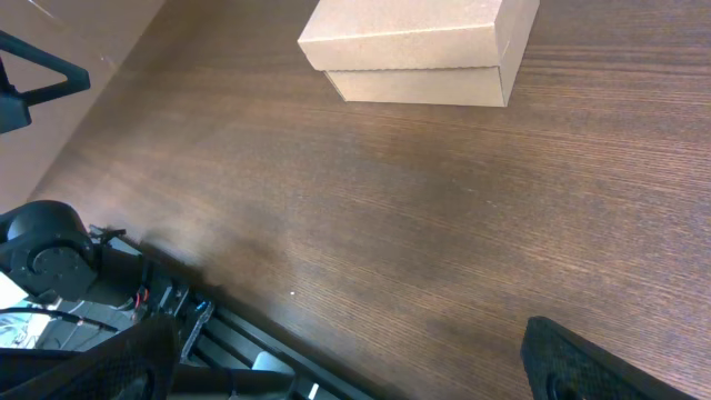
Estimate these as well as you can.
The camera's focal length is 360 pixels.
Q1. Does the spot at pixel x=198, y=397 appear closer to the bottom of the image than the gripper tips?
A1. Yes.

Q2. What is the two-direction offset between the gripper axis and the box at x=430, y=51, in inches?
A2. Move 2.6 inches right and 2.3 inches up.

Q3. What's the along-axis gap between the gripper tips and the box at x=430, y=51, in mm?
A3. Approximately 263 millimetres.

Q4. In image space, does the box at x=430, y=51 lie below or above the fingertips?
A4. In the camera image, the box at x=430, y=51 is above the fingertips.

